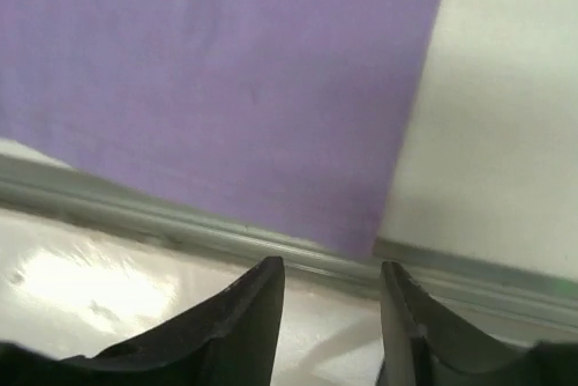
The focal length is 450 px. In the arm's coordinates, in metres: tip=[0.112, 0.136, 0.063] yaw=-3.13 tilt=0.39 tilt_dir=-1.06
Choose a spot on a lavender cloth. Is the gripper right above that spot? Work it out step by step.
Lavender cloth: at (231, 78)
Spot straight below the gripper: (359, 195)
Offset right in the picture ≈ -0.051 m
Offset up in the picture ≈ 0.048 m
Picture right, in the arm's axes = (cos(yaw), sin(yaw)) = (cos(-3.13), sin(-3.13)) = (-1.000, -0.012)
Picture up, in the arm's axes = (-sin(yaw), cos(yaw)) = (0.012, -1.000)
Move = offset right × picture right + offset up × picture up = -0.051 × (-1.000, -0.012) + 0.048 × (0.012, -1.000) = (0.052, -0.047) m
Goal = tip + move = (0.112, 0.136) + (0.052, -0.047) = (0.164, 0.089) m
Length of the move = √(0.052² + (-0.047)²) = 0.070 m
Lined up (within 0.02 m)? 0.070 ≥ 0.02, so no
